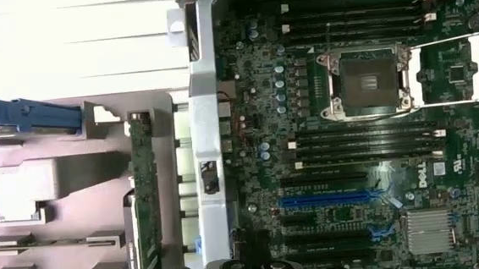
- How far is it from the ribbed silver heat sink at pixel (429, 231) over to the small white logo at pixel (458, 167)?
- My estimate is 73mm.
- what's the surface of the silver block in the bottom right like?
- ridged with parallel fins
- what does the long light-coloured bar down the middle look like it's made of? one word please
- metal
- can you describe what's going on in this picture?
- it's a close view of the inside of an opened computer, with a dark green circuit board full of slots and a processor socket on the right. a light metal bar runs down the middle, and on the left there's a grey bay with a blue piece and a narrow green board. a pale striped surface shows in the top left.
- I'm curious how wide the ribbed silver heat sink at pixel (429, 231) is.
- Roughly 44mm.
